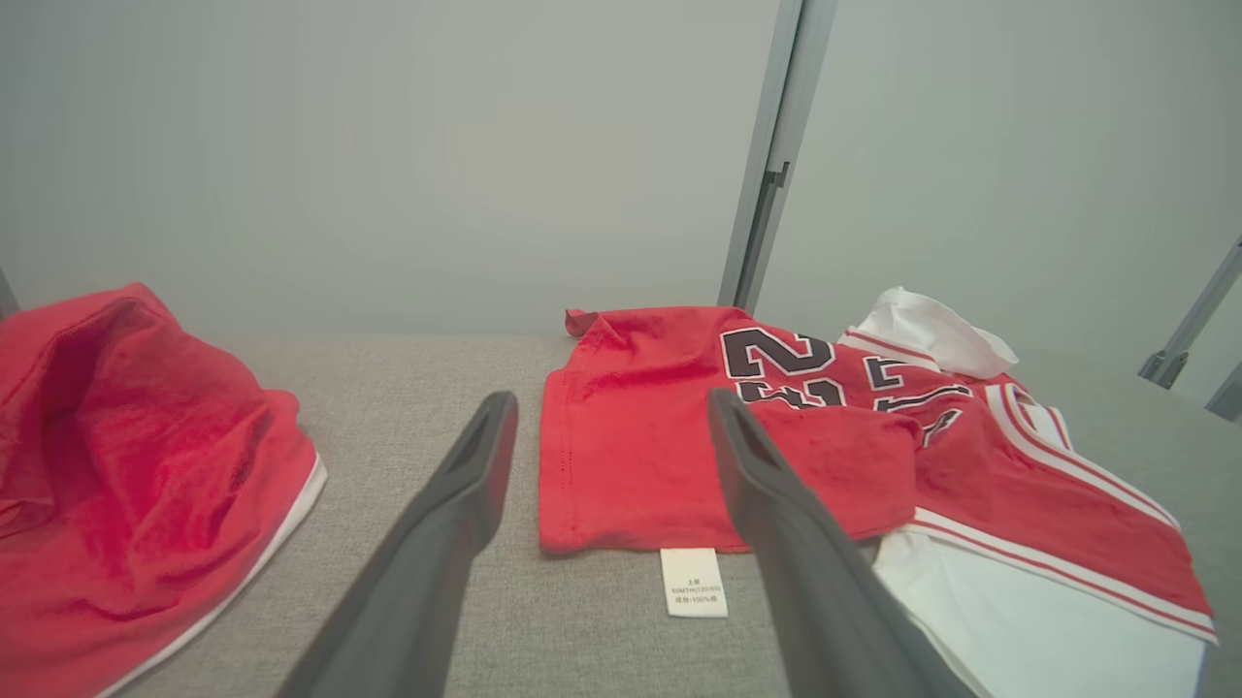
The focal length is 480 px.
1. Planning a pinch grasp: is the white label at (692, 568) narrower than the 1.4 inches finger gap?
Yes.
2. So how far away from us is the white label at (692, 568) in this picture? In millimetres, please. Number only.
212
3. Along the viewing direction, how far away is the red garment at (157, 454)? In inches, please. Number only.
8.1
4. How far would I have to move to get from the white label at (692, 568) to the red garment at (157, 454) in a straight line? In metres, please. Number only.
0.248
